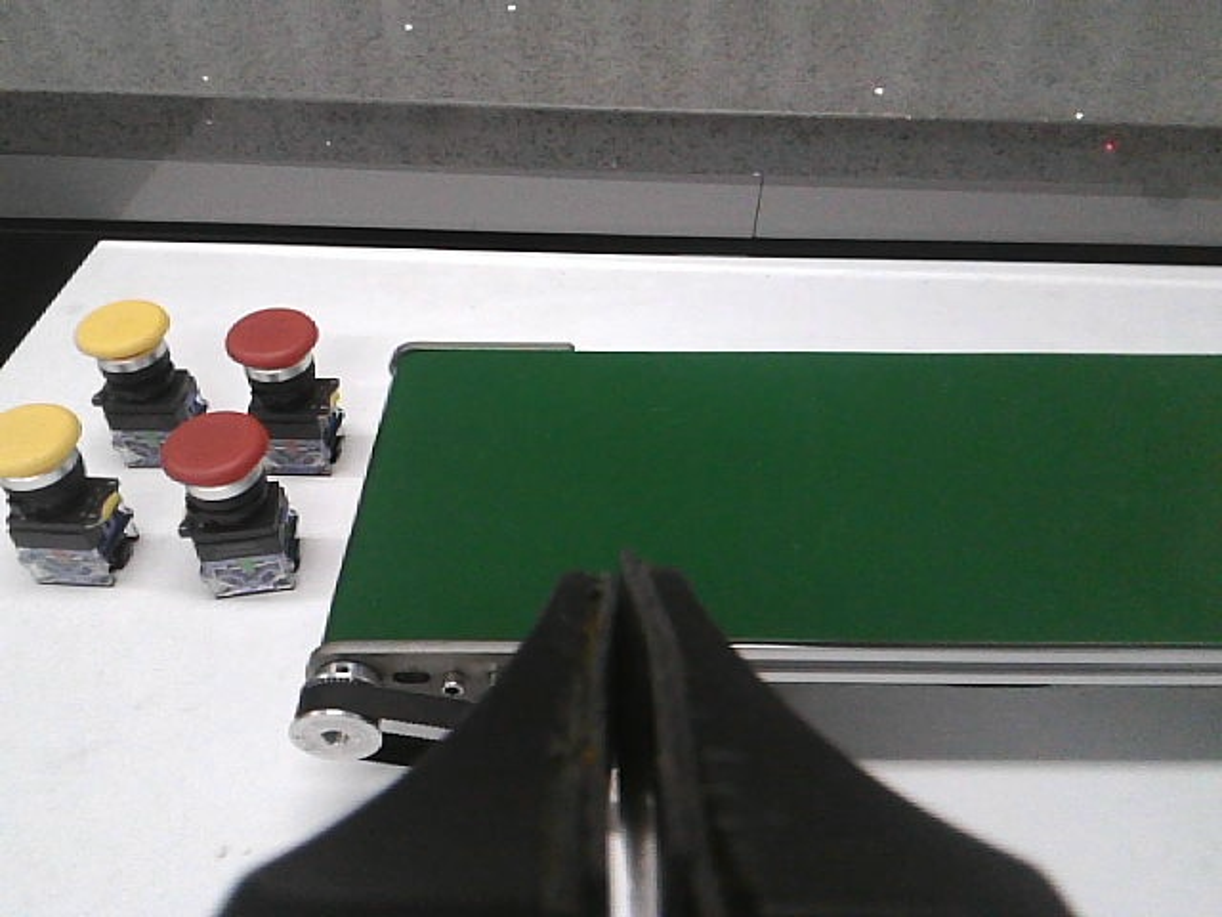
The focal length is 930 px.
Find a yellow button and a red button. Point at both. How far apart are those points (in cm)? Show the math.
Yellow button: at (125, 329), depth ~ 40.5 cm
Red button: at (273, 339), depth ~ 40.2 cm
Difference across the image ~ 6.4 cm
Depth difference = 40.5 - 40.2 = 0.3 cm
Total distance = sqrt(difference across the image**2 + depth difference**2) = sqrt(6.4**2 + 0.3**2) = 6.4 cm
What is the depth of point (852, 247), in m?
0.59
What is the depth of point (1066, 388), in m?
0.40
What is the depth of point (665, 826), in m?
0.08
